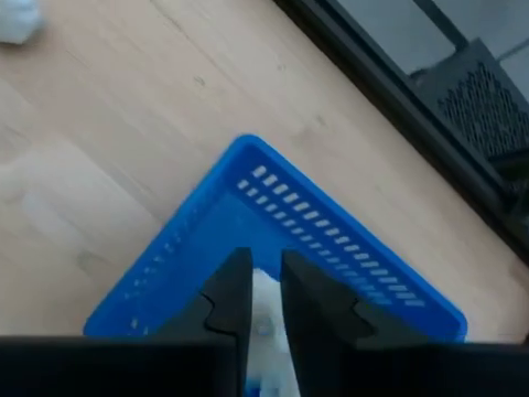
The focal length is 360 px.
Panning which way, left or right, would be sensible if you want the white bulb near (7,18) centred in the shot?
left
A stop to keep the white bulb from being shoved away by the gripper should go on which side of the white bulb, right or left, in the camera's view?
left
